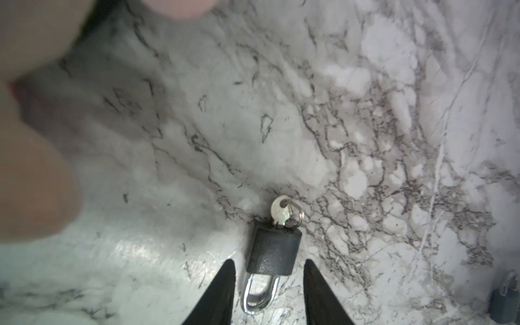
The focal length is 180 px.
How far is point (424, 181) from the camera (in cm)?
16.8
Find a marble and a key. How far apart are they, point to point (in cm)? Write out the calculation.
Marble: pixel (349, 105), depth ≈ 13.1 cm
Key: pixel (280, 207), depth ≈ 11.9 cm
Difference in the image plane ≈ 8.3 cm
Depth difference = 13.1 − 11.9 = 1.2 cm
Straight-line distance = √(difference in the image plane² + depth difference²) = √(8.3² + 1.2²) = 8.4 cm
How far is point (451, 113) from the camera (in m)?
0.166
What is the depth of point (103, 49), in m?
0.084
